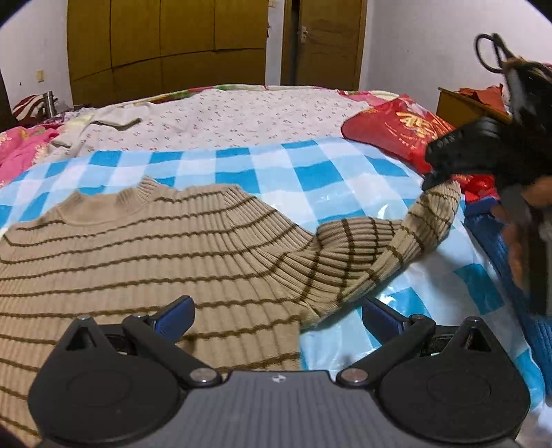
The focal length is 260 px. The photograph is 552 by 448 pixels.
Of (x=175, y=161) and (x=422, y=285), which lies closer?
(x=422, y=285)

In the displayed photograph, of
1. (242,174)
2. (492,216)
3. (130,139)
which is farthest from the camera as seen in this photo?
(130,139)

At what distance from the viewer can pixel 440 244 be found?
9.36 inches

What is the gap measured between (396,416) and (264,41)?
87.82 inches

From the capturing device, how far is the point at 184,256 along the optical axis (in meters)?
0.218

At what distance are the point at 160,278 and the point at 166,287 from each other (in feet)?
0.040

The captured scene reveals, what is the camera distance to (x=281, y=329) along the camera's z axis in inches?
6.56

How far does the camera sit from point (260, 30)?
4.964 ft

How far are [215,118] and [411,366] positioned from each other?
65.9 cm

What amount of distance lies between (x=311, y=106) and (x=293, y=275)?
60.4 centimetres

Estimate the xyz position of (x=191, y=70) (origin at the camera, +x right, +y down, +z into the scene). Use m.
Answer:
(-0.677, -1.312, 1.591)

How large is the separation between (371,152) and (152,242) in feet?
1.129

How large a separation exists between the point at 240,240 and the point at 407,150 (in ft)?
1.127

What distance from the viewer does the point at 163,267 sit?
0.204 meters

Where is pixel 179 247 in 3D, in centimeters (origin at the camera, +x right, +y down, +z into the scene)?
(-9.1, 0.7, 22.3)

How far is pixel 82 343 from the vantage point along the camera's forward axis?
2.73 inches

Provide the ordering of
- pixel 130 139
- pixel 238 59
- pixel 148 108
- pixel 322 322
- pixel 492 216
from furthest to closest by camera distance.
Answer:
pixel 238 59, pixel 148 108, pixel 130 139, pixel 492 216, pixel 322 322

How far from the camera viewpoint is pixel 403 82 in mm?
1896

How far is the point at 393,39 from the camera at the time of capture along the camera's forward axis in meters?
1.779

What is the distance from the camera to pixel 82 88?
1349mm

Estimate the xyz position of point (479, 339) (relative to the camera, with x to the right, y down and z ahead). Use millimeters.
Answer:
(75, 37, 70)

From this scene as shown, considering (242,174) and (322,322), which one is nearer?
(322,322)

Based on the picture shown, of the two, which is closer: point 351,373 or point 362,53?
point 351,373
